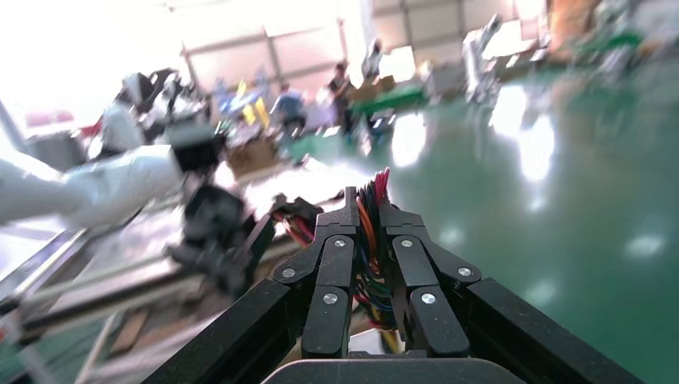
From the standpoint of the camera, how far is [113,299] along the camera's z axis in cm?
103.7

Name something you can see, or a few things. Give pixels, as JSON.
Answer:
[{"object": "wires", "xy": [369, 240]}]

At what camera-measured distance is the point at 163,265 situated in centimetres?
111.8

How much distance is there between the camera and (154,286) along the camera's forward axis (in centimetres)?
106.9

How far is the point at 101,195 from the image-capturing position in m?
0.525
